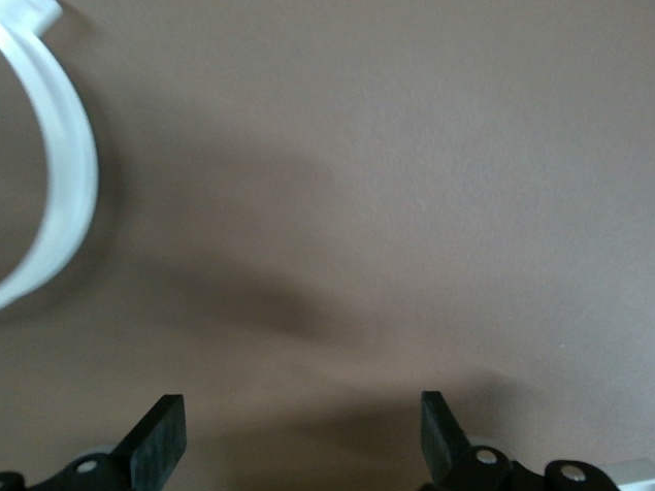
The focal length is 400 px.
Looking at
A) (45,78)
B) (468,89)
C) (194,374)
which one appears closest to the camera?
(45,78)

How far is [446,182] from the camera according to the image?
0.209 m

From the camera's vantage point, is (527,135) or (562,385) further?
(562,385)

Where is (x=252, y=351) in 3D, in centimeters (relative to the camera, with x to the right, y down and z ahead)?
(-4.2, 5.9, 22.4)

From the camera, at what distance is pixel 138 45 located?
18.4cm

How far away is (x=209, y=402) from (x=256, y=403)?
0.087ft

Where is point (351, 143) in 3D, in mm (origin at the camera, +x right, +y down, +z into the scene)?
(12, -51, 201)

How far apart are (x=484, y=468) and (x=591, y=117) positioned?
19.2 centimetres

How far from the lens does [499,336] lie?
0.765 ft

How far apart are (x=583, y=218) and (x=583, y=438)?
0.148 metres

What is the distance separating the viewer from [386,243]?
21.5cm

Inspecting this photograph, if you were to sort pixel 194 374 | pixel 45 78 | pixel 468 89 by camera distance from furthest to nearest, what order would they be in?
pixel 194 374, pixel 468 89, pixel 45 78

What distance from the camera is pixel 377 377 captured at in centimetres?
23.4

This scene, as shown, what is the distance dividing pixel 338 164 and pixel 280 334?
0.098 metres

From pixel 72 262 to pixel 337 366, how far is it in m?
0.152

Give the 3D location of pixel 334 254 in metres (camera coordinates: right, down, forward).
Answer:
(0.004, 0.005, 0.214)

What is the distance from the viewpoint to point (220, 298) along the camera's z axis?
21.5cm

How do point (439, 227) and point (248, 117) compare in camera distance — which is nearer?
point (248, 117)

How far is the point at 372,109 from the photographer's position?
19.8 centimetres

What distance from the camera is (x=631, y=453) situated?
26.0 centimetres

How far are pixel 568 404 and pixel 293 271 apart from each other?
7.66 inches

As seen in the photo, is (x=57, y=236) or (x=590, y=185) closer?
(x=57, y=236)

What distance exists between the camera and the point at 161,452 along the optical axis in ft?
0.423
